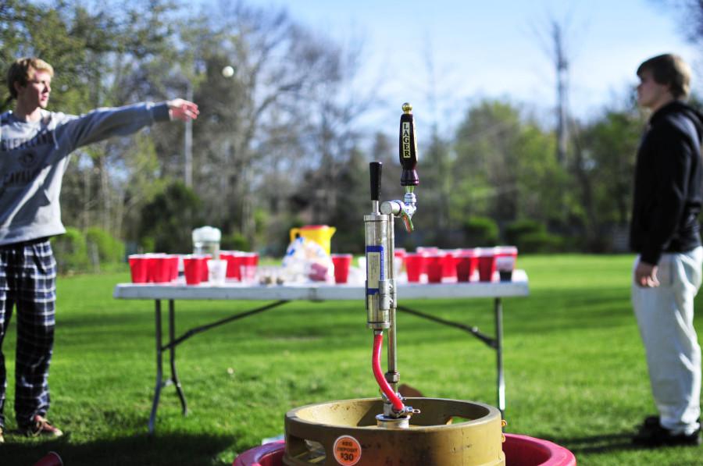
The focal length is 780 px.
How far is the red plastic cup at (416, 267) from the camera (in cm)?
390.6
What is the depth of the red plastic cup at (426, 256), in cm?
398.1
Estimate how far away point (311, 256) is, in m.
4.016
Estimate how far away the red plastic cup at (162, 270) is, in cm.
406.2
